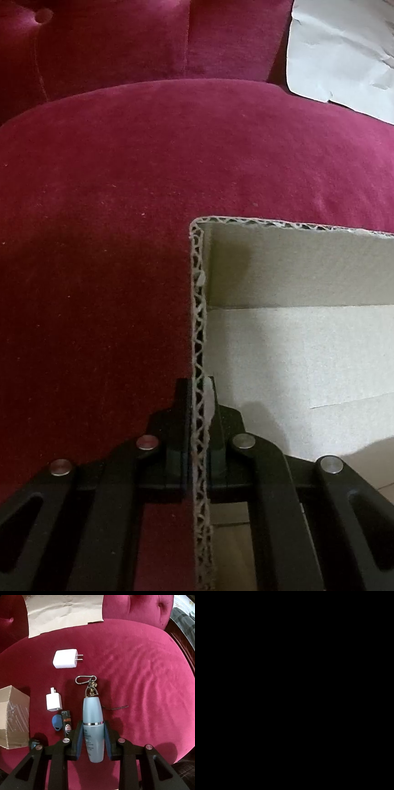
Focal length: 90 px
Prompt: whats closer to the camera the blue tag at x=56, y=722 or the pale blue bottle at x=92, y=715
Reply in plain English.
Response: The nearer one is the pale blue bottle.

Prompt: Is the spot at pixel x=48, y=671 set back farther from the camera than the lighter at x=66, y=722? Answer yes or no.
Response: yes

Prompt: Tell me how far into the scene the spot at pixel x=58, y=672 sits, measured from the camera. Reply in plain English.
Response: That's 201 mm.

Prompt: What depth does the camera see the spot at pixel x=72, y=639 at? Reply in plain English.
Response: Its depth is about 239 mm.

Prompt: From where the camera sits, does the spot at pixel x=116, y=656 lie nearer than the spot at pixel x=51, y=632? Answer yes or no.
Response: yes

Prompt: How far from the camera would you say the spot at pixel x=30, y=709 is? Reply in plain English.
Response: The camera is 170 mm from the spot at pixel x=30, y=709.

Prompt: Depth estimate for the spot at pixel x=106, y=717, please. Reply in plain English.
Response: It's 174 mm away.

